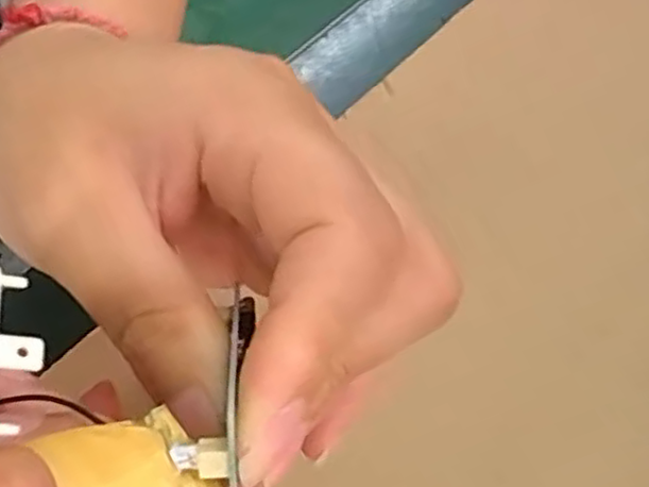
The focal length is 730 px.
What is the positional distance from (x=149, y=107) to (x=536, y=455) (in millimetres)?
200

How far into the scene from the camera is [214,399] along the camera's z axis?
0.391 ft

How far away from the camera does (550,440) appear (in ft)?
0.86

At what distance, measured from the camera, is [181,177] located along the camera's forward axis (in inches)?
5.23

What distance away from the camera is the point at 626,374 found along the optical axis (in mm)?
254

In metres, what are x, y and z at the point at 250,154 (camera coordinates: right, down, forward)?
(-0.013, -0.015, 0.123)

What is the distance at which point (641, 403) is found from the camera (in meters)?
0.25

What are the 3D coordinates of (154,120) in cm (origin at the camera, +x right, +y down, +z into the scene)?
(-3.1, -2.2, 13.0)

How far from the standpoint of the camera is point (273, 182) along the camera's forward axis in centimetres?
12.1

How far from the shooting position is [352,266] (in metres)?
0.11

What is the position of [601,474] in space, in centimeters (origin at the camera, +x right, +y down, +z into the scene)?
(9.4, 8.0, 25.1)

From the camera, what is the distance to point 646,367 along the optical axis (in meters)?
0.25

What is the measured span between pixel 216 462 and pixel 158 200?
0.173ft

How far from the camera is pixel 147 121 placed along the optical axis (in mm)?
131
